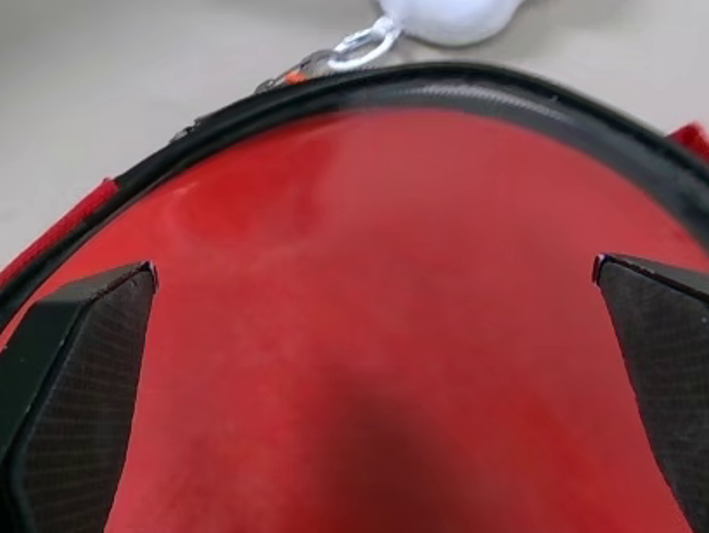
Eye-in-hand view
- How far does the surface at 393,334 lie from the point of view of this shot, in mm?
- Around 144 millimetres
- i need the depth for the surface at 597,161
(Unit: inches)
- Around 7.0 inches
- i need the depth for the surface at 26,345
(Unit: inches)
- Around 2.8 inches
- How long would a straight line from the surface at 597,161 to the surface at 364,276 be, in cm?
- Around 7.2 centimetres
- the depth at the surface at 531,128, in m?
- Around 0.183 metres
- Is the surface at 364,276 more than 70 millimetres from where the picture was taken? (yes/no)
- Yes
